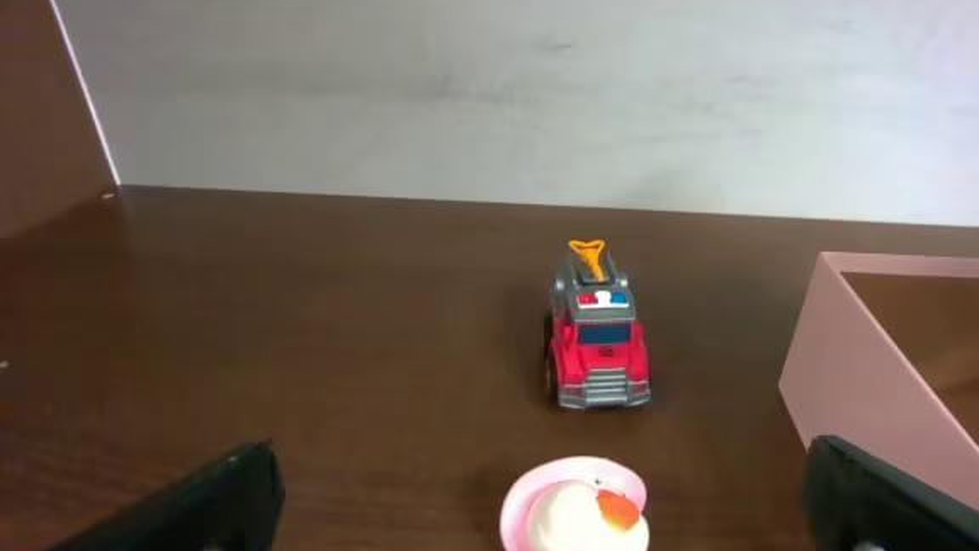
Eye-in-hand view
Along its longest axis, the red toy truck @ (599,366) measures 11.3 cm.
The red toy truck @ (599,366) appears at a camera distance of 33.4 cm.
